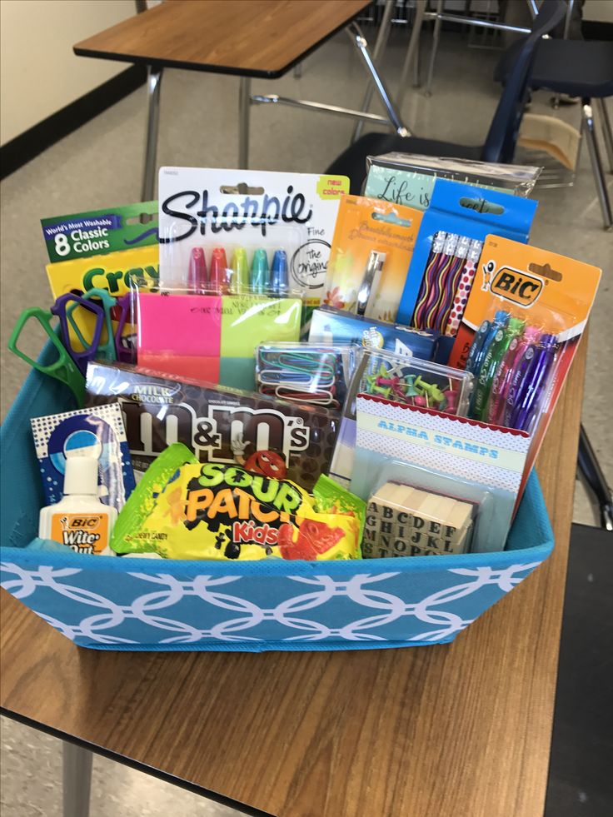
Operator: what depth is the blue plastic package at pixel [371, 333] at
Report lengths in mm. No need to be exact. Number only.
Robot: 846
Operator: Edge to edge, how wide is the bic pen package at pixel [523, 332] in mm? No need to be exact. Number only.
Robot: 86
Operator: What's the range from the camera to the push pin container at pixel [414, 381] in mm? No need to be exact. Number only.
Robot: 800
